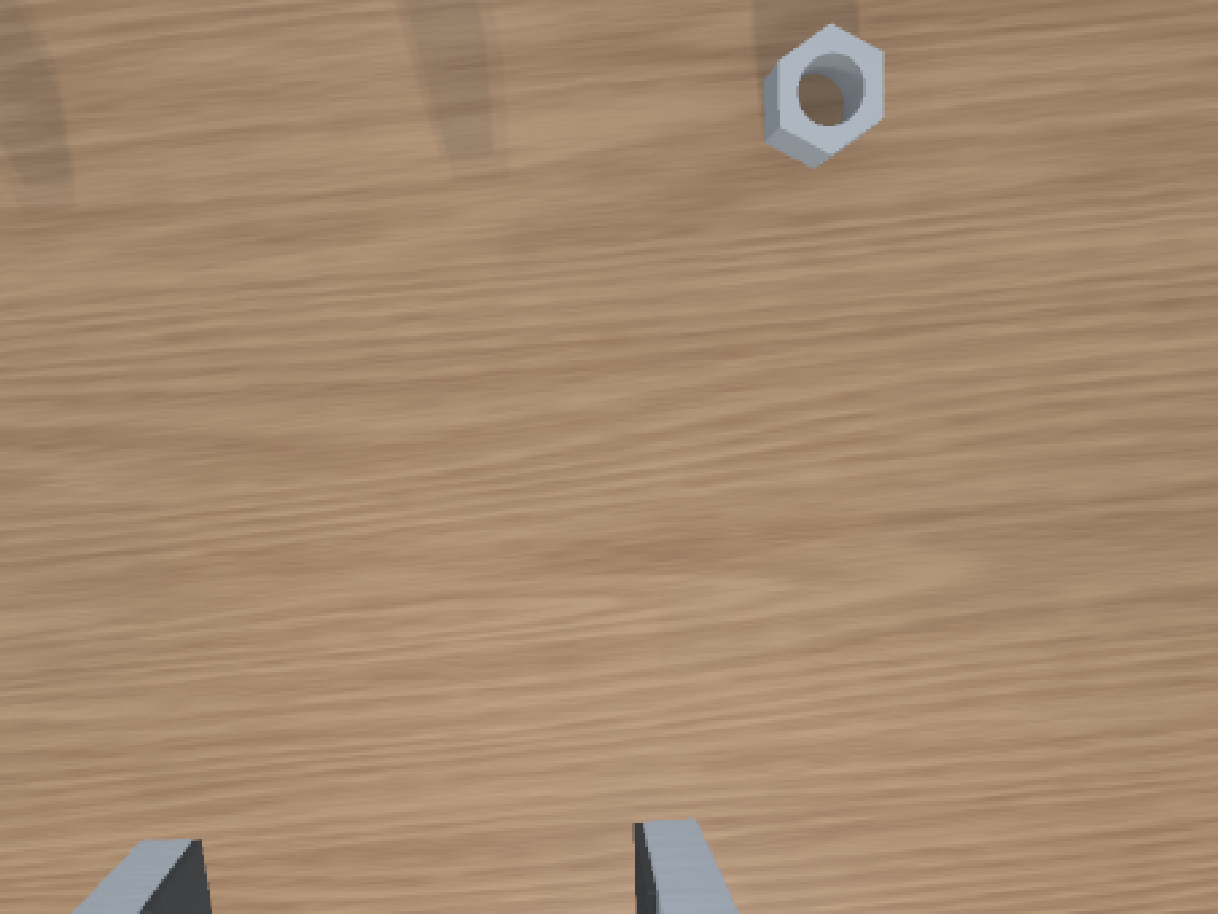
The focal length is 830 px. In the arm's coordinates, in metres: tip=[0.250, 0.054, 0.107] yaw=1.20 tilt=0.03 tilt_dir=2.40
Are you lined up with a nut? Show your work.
Nut: pixel (848, 73)
Going straight down, the gripper lands at: (463, 705)
Offset right in the picture ≈ 0.081 m
Offset up in the picture ≈ 0.124 m
Picture right, in the arm's axes = (cos(yaw), sin(yaw)) = (cos(1.20), sin(1.20)) = (0.362, 0.932)
Picture up, in the arm's axes = (-sin(yaw), cos(yaw)) = (-0.932, 0.362)
Move = offset right × picture right + offset up × picture up = 0.081 × (0.362, 0.932) + 0.124 × (-0.932, 0.362) = (-0.086, 0.120) m
Target = tip + move = (0.250, 0.054) + (-0.086, 0.120) = (0.164, 0.174) m
Distance to move = √((-0.086)² + 0.120²) = 0.148 m
Lined up (within 0.02 m)? 0.148 ≥ 0.02, so no
